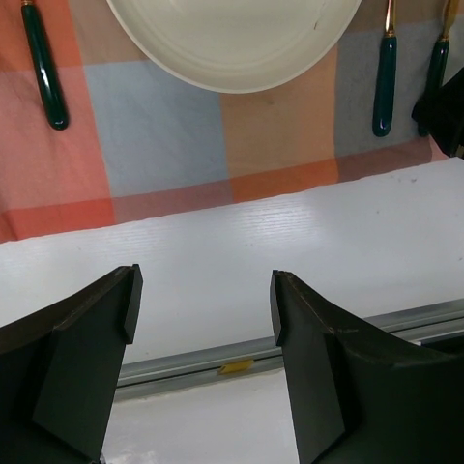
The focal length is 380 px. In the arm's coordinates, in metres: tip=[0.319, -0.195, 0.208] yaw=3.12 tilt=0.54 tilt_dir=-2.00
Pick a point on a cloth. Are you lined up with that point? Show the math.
Cloth: at (155, 145)
Going straight down, the gripper lands at: (160, 172)
Offset right in the image ≈ -0.003 m
Offset up in the image ≈ 0.022 m
Image right, in the arm's axes = (cos(yaw), sin(yaw)) = (cos(3.12), sin(3.12)) = (-1.000, 0.022)
Image up, in the arm's axes = (-sin(yaw), cos(yaw)) = (-0.022, -1.000)
Move = offset right × image right + offset up × image up = -0.003 × (-1.000, 0.022) + 0.022 × (-0.022, -1.000) = (0.003, -0.022) m
Goal = tip + move = (0.319, -0.195) + (0.003, -0.022) = (0.322, -0.217) m
Length of the move = √(0.003² + (-0.022)²) = 0.022 m
Lined up (within 0.02 m)? 0.022 ≥ 0.02, so no
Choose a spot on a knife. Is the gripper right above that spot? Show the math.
Knife: at (387, 70)
Going straight down, the gripper lands at: (160, 172)
Offset right in the image ≈ 0.195 m
Offset up in the image ≈ 0.082 m
Image right, in the arm's axes = (cos(yaw), sin(yaw)) = (cos(3.12), sin(3.12)) = (-1.000, 0.022)
Image up, in the arm's axes = (-sin(yaw), cos(yaw)) = (-0.022, -1.000)
Move = offset right × image right + offset up × image up = 0.195 × (-1.000, 0.022) + 0.082 × (-0.022, -1.000) = (-0.197, -0.078) m
Goal = tip + move = (0.319, -0.195) + (-0.197, -0.078) = (0.122, -0.273) m
Length of the move = √((-0.197)² + (-0.078)²) = 0.212 m
Lined up (within 0.02 m)? 0.212 ≥ 0.02, so no
